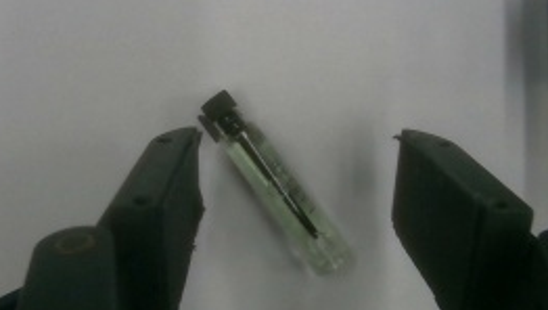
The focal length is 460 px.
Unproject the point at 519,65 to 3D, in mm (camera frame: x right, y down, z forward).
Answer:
(67, -24, 125)

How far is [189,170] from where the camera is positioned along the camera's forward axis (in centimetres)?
8.7

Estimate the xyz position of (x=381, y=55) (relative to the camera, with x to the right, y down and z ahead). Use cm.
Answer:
(2.9, -2.7, 12.2)

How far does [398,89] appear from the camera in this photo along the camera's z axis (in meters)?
0.122

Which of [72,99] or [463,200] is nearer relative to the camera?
[463,200]

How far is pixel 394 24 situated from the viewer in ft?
0.399

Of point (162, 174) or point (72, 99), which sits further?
point (72, 99)

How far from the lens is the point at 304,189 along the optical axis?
121mm

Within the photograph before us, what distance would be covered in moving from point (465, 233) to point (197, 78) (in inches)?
2.94

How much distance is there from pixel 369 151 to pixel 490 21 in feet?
0.160

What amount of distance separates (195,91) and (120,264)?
0.061 m

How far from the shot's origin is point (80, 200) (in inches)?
4.58

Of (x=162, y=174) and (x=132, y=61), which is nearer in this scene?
(x=162, y=174)

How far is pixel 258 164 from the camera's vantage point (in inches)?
4.45

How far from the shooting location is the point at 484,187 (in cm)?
7.2

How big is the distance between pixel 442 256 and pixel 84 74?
94 millimetres

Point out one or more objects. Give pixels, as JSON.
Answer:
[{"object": "small clear glass vial", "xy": [275, 185]}]

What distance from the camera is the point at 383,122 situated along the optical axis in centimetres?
12.2
